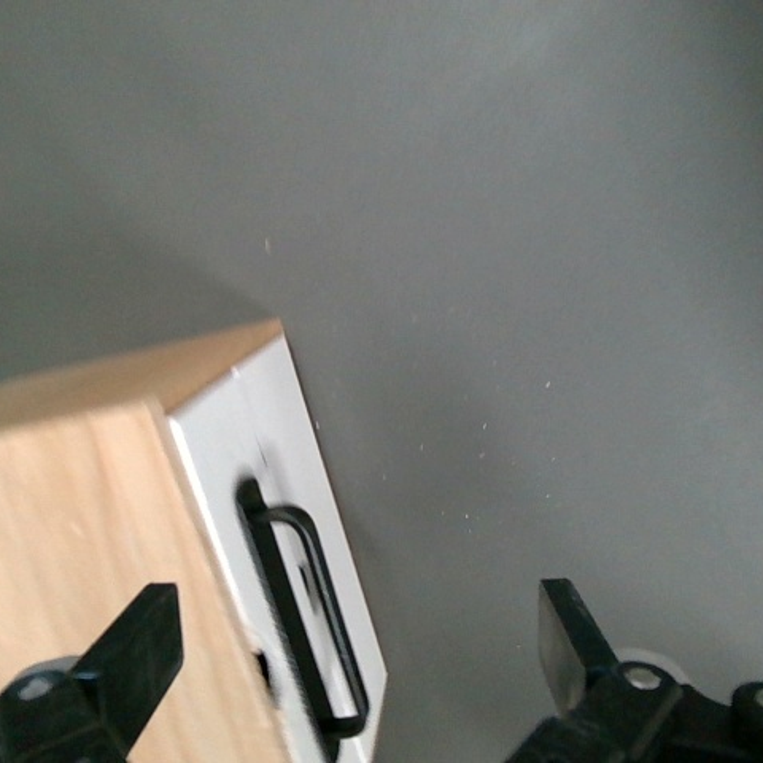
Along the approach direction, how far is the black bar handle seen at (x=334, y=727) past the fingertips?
The black bar handle seen at (x=334, y=727) is 202 mm ahead.
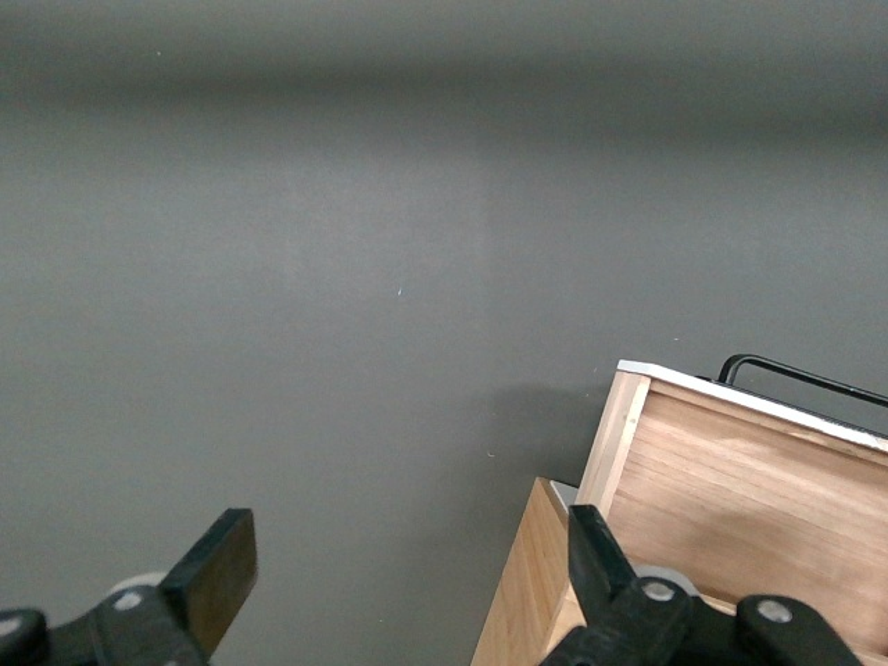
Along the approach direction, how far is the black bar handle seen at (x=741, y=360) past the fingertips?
The black bar handle seen at (x=741, y=360) is 277 mm ahead.
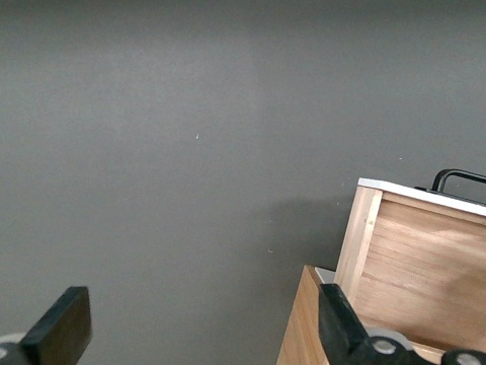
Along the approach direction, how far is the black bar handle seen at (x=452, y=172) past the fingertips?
The black bar handle seen at (x=452, y=172) is 280 mm ahead.
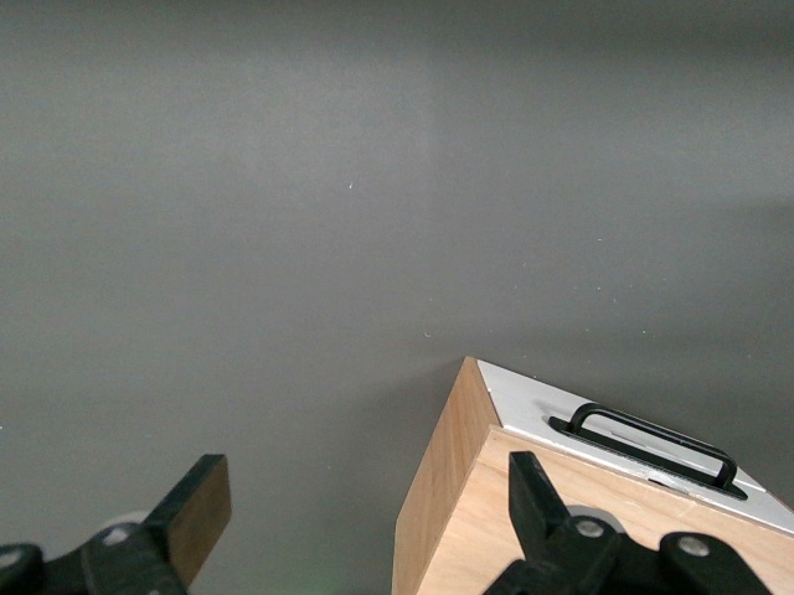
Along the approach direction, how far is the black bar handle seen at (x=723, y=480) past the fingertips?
The black bar handle seen at (x=723, y=480) is 271 mm ahead.
